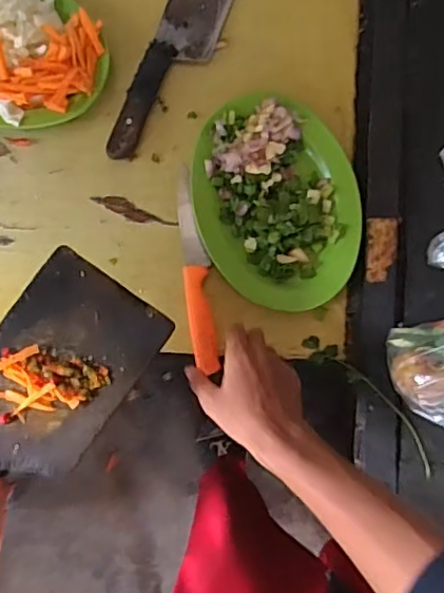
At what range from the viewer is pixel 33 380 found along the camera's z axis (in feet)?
1.803

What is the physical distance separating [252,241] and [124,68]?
261mm

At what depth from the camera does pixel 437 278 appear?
2.218ft

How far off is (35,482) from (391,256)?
116.1 cm

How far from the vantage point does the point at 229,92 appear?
0.723m

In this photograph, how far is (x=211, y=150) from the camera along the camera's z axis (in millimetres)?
690

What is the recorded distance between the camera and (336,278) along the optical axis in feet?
2.221

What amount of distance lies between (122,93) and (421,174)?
356 millimetres

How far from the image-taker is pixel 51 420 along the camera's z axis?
0.546m

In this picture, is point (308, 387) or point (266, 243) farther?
point (308, 387)

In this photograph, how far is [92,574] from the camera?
1446mm

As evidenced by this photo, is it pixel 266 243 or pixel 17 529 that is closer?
pixel 266 243

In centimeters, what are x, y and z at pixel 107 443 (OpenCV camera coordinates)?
(-28.4, 36.3, 146.5)

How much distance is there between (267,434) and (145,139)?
1.256 feet

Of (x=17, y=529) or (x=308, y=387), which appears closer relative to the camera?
(x=308, y=387)

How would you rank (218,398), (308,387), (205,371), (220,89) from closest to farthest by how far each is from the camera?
1. (218,398)
2. (205,371)
3. (220,89)
4. (308,387)

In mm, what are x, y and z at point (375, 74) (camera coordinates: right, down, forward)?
(178, -258, 717)

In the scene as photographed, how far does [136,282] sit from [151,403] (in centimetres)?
82.0

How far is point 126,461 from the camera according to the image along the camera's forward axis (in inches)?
57.68

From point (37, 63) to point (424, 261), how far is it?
0.493 metres

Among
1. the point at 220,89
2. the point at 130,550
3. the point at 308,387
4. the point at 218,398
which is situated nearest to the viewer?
the point at 218,398

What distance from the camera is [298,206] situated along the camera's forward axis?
2.233 feet

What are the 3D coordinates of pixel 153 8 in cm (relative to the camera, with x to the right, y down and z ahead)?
(-8.4, -35.0, 73.2)
